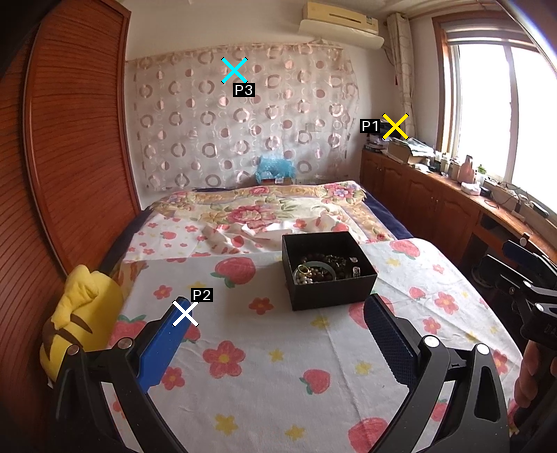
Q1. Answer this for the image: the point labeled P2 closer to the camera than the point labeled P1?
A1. Yep.

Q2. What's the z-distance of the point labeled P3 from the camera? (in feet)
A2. Roughly 5.0 feet.

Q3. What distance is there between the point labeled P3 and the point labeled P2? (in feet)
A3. 7.1 feet or so.

